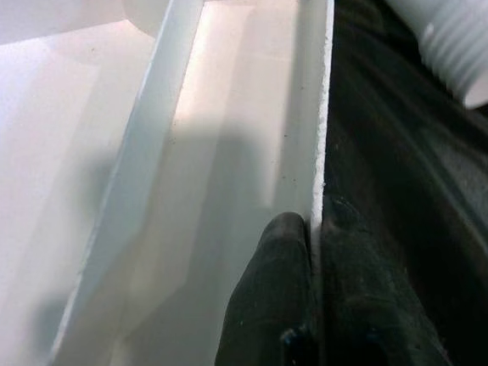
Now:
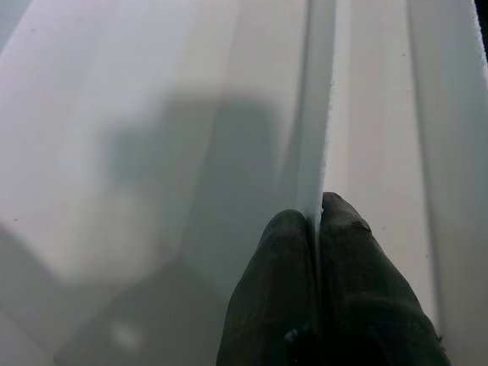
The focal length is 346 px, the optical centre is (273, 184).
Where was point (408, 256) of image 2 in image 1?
hidden
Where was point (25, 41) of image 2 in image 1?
out of view
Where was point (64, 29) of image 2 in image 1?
out of view
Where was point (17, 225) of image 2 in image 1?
out of view
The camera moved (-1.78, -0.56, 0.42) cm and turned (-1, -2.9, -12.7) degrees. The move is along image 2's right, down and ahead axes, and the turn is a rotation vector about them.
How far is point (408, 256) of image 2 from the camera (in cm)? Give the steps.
In image 1: hidden, so can't triangulate
Depth by eye ~ 10.9 cm
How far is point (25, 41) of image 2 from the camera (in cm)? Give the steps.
In image 1: out of view, so can't triangulate
Depth by eye ~ 15.1 cm
